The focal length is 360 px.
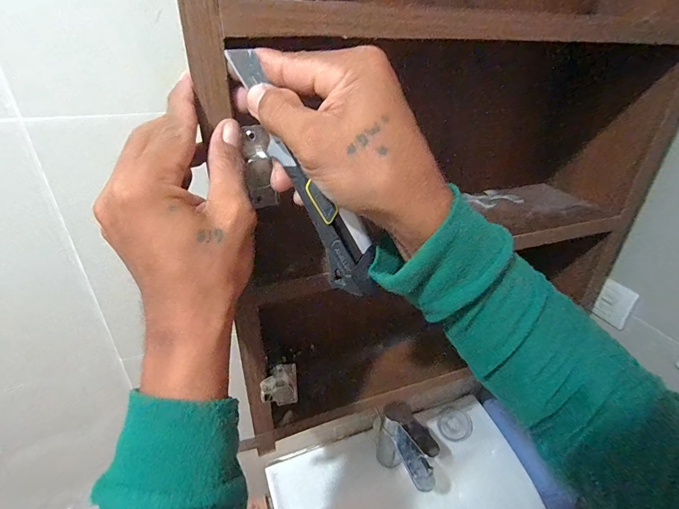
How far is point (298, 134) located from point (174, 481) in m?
0.192

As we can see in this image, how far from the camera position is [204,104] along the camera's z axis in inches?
9.49

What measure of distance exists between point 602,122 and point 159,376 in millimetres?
518

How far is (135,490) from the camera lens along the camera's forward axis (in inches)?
7.22

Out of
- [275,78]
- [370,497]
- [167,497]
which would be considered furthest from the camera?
[370,497]

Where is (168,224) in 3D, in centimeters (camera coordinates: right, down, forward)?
(-9.5, -1.7, 20.3)

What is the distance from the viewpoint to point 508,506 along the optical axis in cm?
68.2

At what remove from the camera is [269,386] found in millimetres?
384

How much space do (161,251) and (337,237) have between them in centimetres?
11.1

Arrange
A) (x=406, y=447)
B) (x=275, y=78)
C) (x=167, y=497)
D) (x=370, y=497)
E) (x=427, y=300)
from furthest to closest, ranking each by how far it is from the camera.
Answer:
(x=370, y=497)
(x=406, y=447)
(x=427, y=300)
(x=275, y=78)
(x=167, y=497)

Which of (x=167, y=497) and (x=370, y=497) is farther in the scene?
(x=370, y=497)

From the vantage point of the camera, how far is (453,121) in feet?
1.831

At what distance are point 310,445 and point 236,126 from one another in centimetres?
65.5

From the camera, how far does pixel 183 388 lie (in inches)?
7.89

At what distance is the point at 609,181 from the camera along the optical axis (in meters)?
0.470

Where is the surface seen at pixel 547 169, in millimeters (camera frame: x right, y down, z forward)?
(294, -120, 514)

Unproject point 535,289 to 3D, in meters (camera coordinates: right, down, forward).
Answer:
(0.136, 0.024, 0.253)

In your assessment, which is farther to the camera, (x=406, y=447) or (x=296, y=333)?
(x=406, y=447)

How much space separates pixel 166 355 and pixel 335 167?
143 mm

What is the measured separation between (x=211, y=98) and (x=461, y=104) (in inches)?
16.35

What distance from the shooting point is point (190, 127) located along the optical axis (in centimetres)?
22.2

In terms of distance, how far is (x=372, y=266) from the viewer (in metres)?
0.252

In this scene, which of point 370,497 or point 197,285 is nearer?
point 197,285
